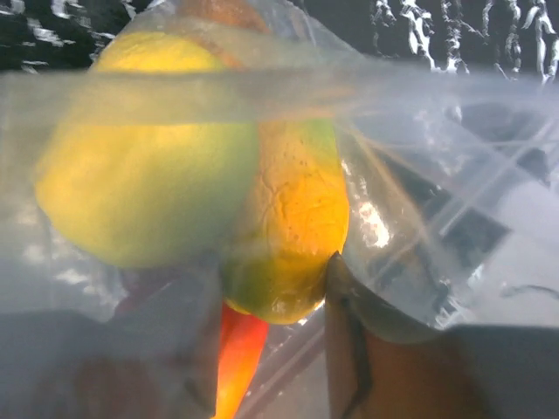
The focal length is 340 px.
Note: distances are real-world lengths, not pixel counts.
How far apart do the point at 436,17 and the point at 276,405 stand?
1.227 ft

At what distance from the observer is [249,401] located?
1.040 feet

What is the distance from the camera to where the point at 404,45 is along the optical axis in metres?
0.27

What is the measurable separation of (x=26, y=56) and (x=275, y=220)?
0.15 m

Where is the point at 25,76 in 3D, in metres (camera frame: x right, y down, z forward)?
(-0.130, -0.069, 0.171)

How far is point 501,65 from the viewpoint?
0.33 m

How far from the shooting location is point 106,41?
18.2 cm

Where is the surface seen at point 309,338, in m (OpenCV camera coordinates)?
(0.028, 0.120, 0.325)

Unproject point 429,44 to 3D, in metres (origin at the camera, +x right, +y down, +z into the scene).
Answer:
(0.124, -0.140, 0.281)

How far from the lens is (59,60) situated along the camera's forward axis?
6.92 inches

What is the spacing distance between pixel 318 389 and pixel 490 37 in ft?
1.24

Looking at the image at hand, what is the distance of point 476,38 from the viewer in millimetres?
302

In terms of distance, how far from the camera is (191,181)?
0.453ft

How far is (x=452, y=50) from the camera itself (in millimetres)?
293

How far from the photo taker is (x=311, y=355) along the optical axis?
33.2cm
